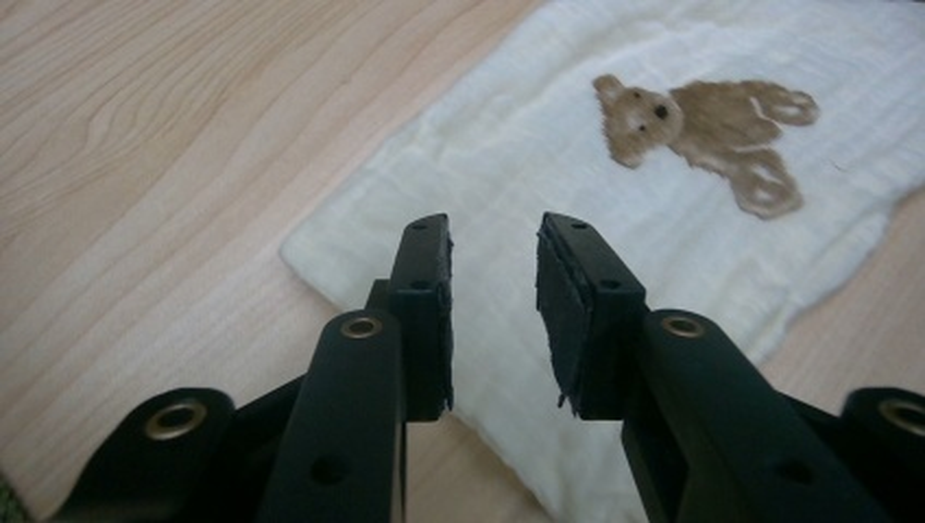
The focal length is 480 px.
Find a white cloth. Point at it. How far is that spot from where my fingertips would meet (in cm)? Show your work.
Where the fingertips would meet: pixel (504, 270), depth: about 11.2 cm
White cloth: pixel (498, 157), depth: about 17.2 cm
Ahead = object depth - fingertip depth = 17.2 - 11.2 = 6.0 cm
Right of the fingertips: about 0.3 cm
Down from the fingertips: about -4.0 cm
Distance = sqrt(ahead^2 + right^2 + down^2) = sqrt(6.0^2 + 0.3^2 + (-4.0)^2) = 7.2 cm
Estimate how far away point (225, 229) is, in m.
0.159
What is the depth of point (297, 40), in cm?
18.9
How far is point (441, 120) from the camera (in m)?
0.177
